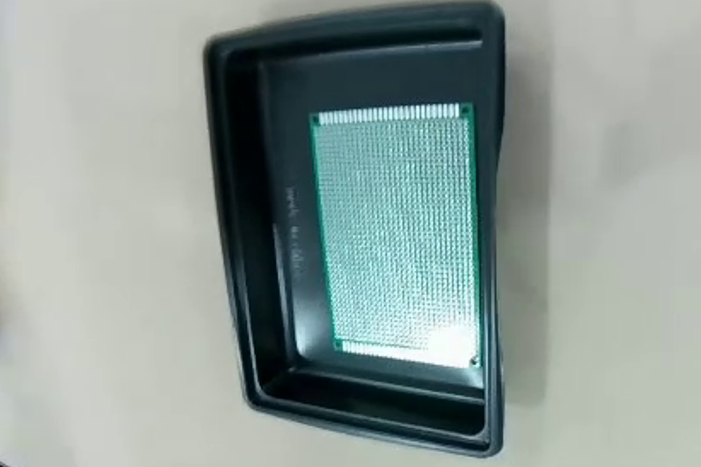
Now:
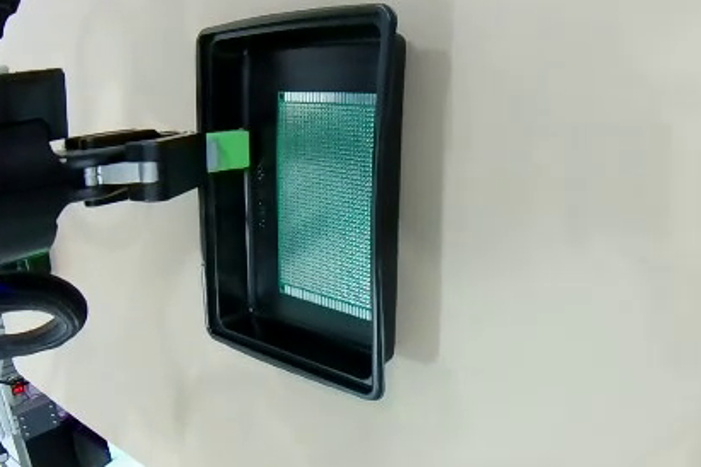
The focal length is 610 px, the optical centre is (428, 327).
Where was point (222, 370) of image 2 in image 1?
[240, 428]
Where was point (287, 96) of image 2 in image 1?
[327, 116]
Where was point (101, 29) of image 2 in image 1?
[50, 36]
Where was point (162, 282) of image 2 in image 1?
[151, 332]
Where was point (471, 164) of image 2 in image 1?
[584, 189]
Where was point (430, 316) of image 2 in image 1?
[529, 356]
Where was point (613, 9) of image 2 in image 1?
out of view
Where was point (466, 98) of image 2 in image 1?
[578, 115]
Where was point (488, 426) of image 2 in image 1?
[596, 466]
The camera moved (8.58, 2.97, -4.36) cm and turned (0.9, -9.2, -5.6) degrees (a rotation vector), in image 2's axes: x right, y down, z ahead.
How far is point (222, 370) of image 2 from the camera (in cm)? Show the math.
Match in image 1: (240, 428)
Lens distortion: too large to triangulate
Depth by eye ≈ 42.8 cm
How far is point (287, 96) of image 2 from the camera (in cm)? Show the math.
Match in image 1: (327, 116)
Lens distortion: too large to triangulate
Depth by eye ≈ 31.6 cm
